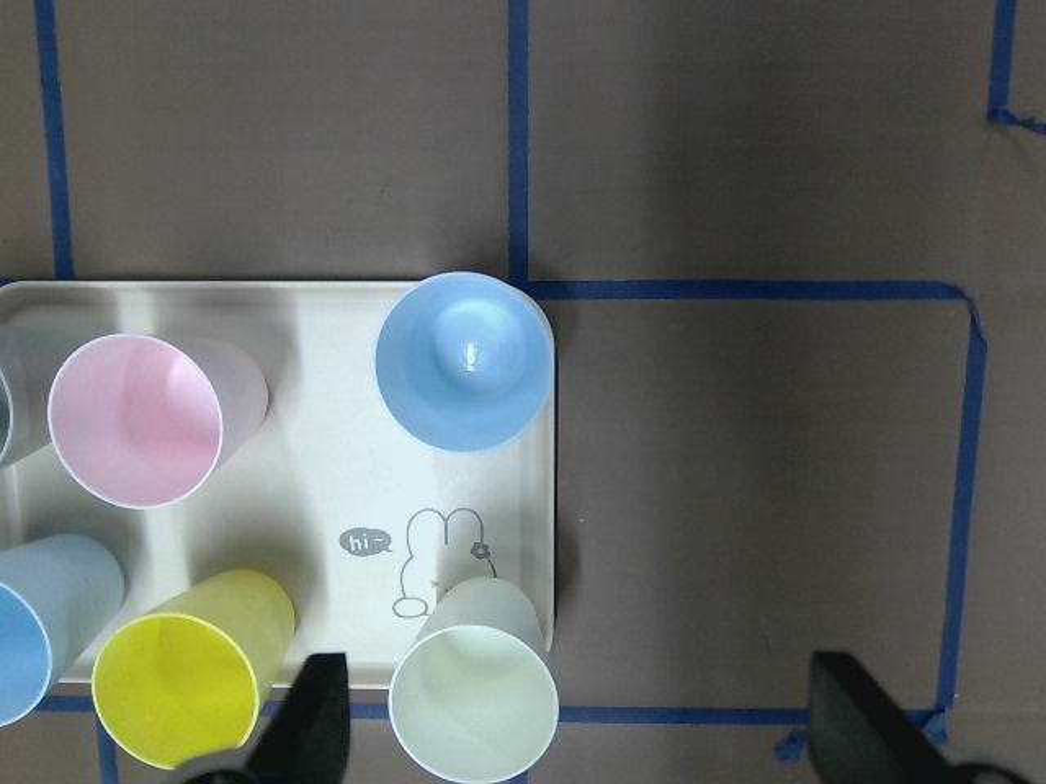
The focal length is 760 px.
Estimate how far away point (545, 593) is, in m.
0.420
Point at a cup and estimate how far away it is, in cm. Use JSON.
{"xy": [183, 678], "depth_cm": 39.0}
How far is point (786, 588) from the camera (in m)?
0.419
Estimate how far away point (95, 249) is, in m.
0.398
